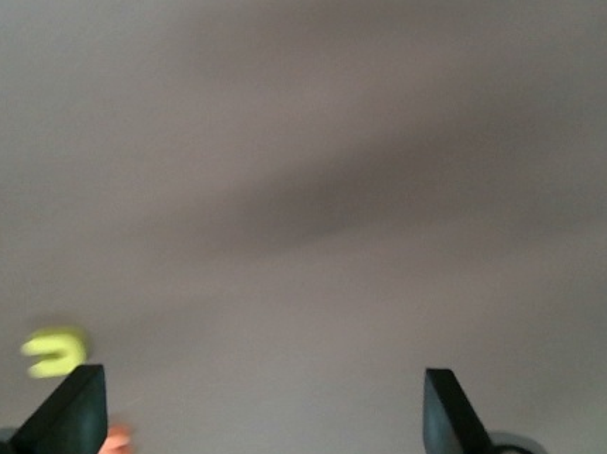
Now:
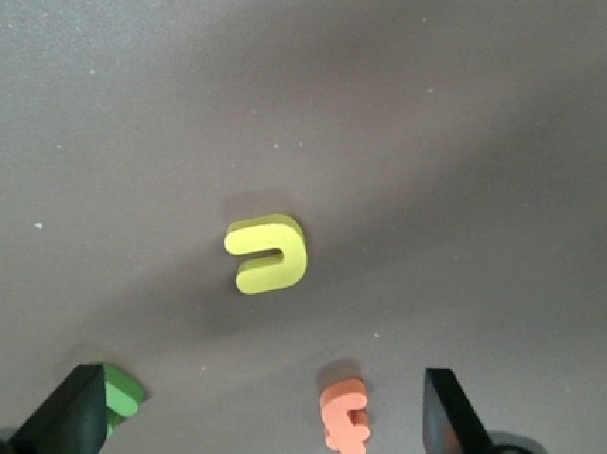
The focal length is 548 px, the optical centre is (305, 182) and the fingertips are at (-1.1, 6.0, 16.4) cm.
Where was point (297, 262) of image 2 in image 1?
[72, 361]
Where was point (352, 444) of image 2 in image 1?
out of view
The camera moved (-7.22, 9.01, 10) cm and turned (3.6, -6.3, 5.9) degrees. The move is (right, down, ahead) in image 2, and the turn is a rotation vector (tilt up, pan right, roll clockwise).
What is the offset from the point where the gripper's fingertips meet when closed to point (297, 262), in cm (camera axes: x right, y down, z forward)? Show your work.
Same point in image 1: (72, 361)
Lens distortion: small
Without the rotation = (72, 361) rotated by (-3.6, 6.3, -5.9) degrees = (156, 412)
Parallax in y = 412 − 262 = 150 px
Pixels from centre = 412 − 182 = 230 px
Depth = (focal length × move down − pixels from centre × move ahead) ÷ parallax = (548 × 9.01 − 230 × 10) ÷ 150 = (4937.48 − 2300) ÷ 150 = 2637.48 ÷ 150 = 17.6 cm
Right of the camera = (x − centre x) × depth ÷ focal length = (297 − 305) × 17.6 ÷ 548 = -0.3 cm
Down from the camera = (y − centre y) × depth ÷ focal length = (262 − 182) × 17.6 ÷ 548 = 2.6 cm
Offset = (right, down, depth) − fingertips = (-0.3, 2.6, 17.6) − (-1.1, 6.0, 16.4) = (0.8, -3.4, 1.2) cm
Between the fingers? no
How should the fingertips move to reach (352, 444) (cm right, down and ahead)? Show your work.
Same point in image 1: out of view, so can't triangulate
Depth by eye ≈ 19.8 cm
Right of the camera = (x − centre x) × depth ÷ focal length = (352 − 305) × 19.8 ÷ 548 = 1.7 cm
Down from the camera = (y − centre y) × depth ÷ focal length = (444 − 182) × 19.8 ÷ 548 = 9.5 cm
Offset = (right, down, depth) − fingertips = (1.7, 9.5, 19.8) − (-1.1, 6.0, 16.4) = (2.8, 3.5, 3.4) cm
Between the fingers? no
